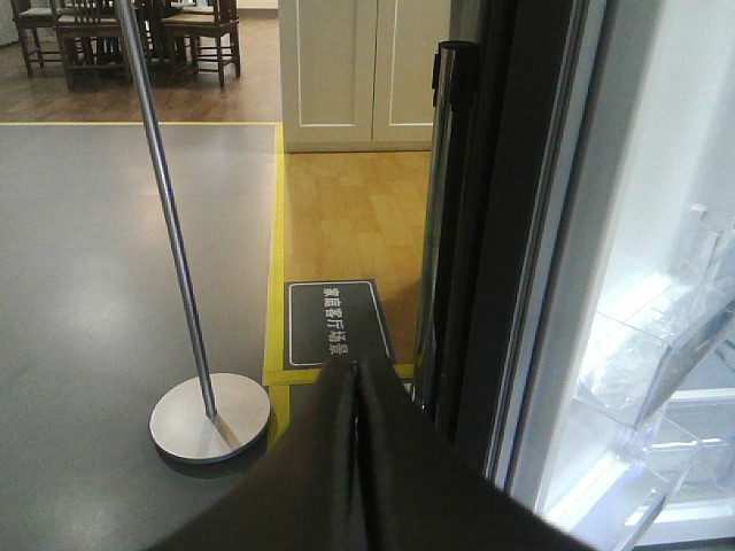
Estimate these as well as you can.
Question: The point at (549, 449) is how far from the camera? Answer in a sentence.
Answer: I'd say 48.0 cm.

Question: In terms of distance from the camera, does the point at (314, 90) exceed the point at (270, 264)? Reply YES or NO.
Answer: YES.

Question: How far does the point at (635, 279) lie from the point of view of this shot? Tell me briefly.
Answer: Close to 55.6 cm.

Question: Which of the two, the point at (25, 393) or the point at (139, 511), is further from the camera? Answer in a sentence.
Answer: It would be the point at (25, 393).

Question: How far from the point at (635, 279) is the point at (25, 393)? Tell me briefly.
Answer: approx 147.8 cm

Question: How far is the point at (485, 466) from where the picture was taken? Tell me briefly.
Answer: Roughly 50.5 cm.

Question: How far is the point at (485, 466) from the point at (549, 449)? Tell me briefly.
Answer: ~5.9 cm

